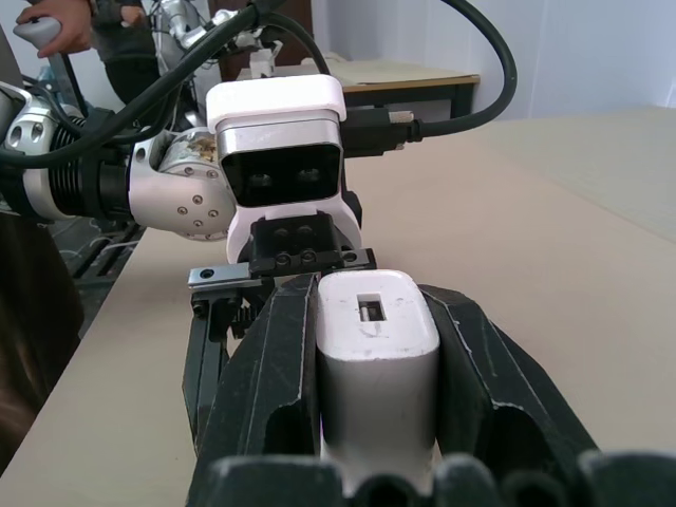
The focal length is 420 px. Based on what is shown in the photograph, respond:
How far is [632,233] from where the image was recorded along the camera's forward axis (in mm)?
352

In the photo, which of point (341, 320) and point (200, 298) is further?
point (200, 298)

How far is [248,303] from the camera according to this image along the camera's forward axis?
0.180 m

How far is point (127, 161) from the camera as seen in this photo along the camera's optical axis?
24.5 cm

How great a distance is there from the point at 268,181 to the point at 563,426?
4.94 inches

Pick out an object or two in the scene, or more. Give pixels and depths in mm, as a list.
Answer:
- charger [378, 363]: 70 mm

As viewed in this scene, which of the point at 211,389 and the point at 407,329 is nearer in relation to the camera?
the point at 407,329

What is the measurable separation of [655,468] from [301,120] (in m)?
0.127

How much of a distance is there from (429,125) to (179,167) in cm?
14.4

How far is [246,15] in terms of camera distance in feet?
0.522

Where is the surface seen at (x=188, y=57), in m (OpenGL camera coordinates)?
(-0.052, 0.071, -0.152)

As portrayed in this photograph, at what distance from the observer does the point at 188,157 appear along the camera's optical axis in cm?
24.1

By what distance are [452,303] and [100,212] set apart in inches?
9.45

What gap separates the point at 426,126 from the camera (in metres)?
0.171

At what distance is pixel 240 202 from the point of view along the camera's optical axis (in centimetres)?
17.0

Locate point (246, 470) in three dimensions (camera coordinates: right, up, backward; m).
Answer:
(-0.010, -0.026, -0.050)

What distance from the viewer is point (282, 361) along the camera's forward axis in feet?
0.210
